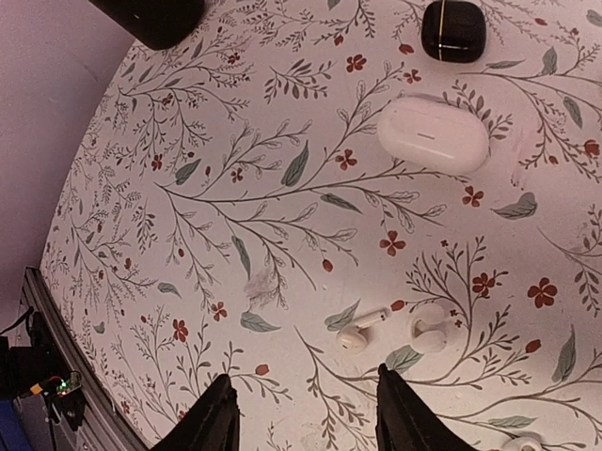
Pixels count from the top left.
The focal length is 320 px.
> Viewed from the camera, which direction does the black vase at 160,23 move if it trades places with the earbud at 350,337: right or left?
right
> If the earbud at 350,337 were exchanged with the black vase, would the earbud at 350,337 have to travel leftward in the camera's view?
yes
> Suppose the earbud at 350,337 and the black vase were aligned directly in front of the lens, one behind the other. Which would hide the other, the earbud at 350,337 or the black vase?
the earbud
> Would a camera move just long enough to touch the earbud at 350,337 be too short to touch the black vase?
yes
